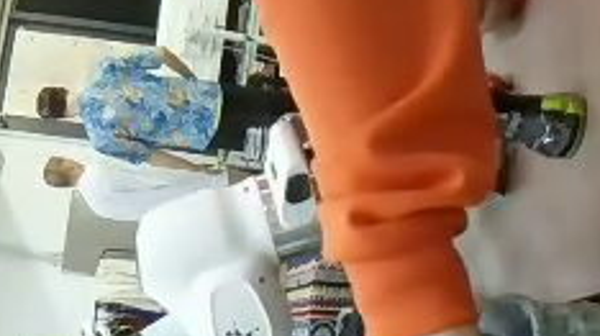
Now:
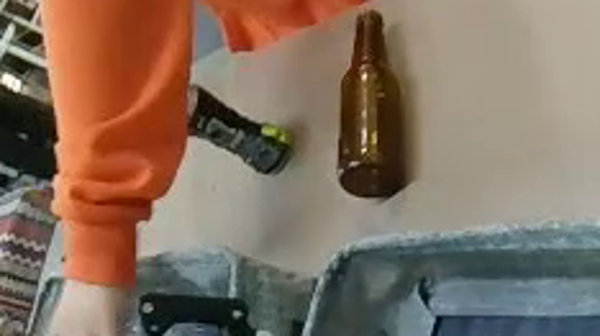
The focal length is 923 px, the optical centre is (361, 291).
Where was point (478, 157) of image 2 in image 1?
out of view
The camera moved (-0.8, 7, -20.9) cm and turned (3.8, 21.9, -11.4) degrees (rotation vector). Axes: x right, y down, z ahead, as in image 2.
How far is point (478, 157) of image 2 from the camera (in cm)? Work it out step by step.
Match in image 1: out of view, so can't triangulate
Estimated depth: about 70.8 cm
